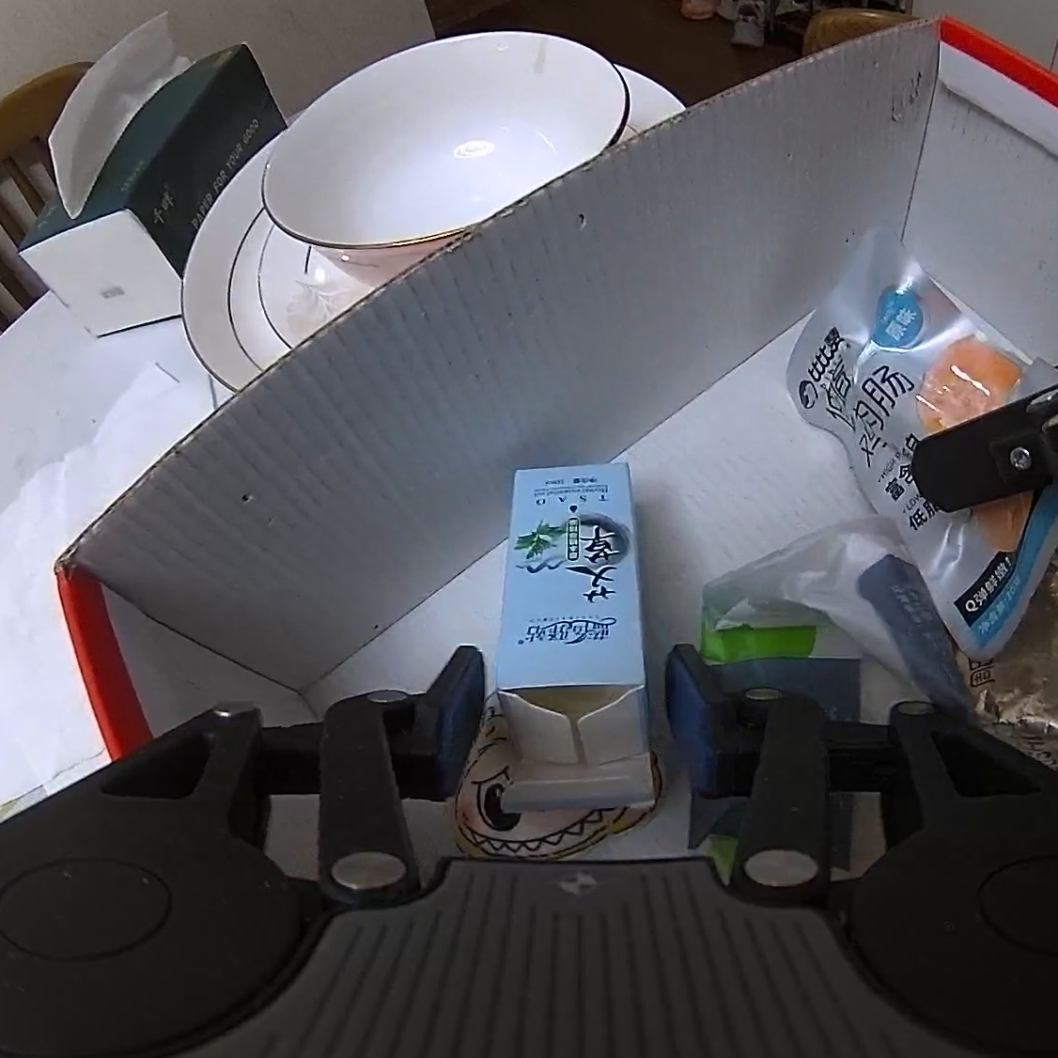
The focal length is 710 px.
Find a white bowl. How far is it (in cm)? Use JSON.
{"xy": [434, 137], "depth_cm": 21.6}
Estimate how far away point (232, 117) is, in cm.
29.6
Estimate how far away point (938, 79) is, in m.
0.175
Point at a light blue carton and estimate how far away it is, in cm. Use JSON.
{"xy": [570, 667], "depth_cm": 13.6}
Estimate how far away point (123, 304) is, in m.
0.285
